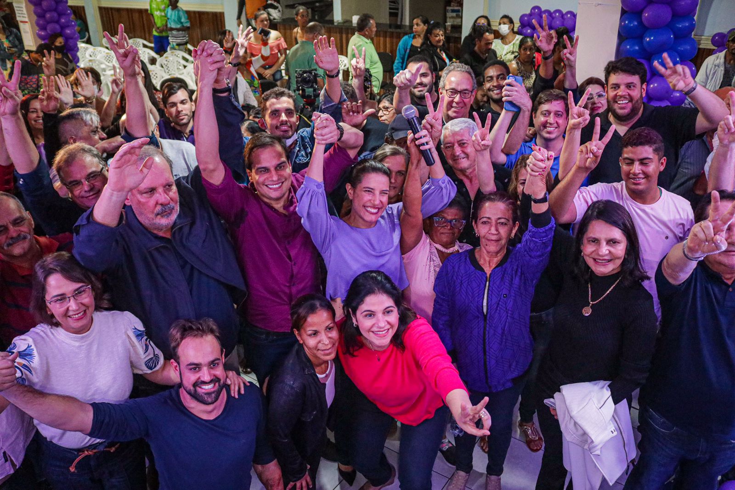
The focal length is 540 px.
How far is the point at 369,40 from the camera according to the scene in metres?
6.34

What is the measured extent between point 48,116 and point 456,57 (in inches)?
252

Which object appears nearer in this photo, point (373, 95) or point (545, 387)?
point (545, 387)

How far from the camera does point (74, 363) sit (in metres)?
1.86

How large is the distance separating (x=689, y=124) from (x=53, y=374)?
10.2 ft

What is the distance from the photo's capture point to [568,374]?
2.06m

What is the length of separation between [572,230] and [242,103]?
3455 mm

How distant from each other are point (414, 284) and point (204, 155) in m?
1.06

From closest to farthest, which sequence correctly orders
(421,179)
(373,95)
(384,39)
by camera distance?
(421,179), (373,95), (384,39)

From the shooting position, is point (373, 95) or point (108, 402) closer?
point (108, 402)

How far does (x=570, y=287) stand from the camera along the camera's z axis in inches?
80.6

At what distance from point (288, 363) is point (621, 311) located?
125 cm

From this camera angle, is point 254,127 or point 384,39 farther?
point 384,39

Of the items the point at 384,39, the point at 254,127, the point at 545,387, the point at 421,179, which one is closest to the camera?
the point at 545,387

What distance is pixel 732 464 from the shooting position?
1959 mm

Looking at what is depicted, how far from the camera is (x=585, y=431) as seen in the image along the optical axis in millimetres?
1963

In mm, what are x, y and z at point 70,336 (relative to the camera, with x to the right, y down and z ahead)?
(-1027, 316, 1866)

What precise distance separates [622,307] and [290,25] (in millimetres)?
8584

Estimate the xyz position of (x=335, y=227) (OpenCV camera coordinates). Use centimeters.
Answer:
(-13, -7, 223)

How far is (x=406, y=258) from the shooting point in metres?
2.43

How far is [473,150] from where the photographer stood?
256 centimetres

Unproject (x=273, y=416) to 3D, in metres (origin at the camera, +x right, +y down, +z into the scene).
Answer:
(-0.37, 0.67, 2.10)

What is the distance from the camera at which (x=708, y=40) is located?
660 centimetres
